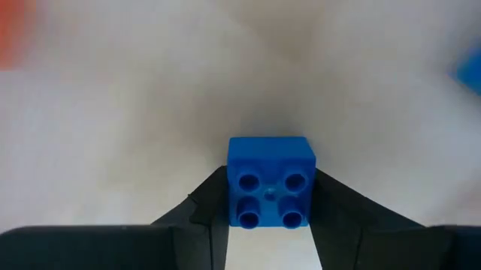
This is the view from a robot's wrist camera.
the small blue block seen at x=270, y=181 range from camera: 8.8 cm
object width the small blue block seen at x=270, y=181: 3.0 cm
